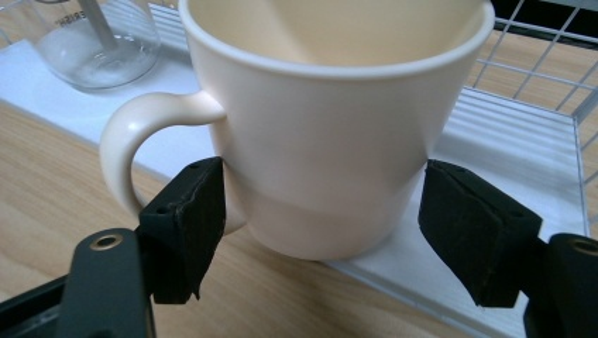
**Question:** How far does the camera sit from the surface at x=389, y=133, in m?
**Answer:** The surface at x=389, y=133 sits about 0.070 m away.

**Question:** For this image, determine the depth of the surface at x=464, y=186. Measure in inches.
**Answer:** 3.1 in from the camera.

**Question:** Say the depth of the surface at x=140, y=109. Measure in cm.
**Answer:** About 7.3 cm from the camera.

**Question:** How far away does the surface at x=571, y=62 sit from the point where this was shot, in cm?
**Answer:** 25.2 cm from the camera.

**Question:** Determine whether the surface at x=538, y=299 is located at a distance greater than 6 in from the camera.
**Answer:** No.

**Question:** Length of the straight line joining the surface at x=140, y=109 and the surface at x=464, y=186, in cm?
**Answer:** About 8.4 cm.

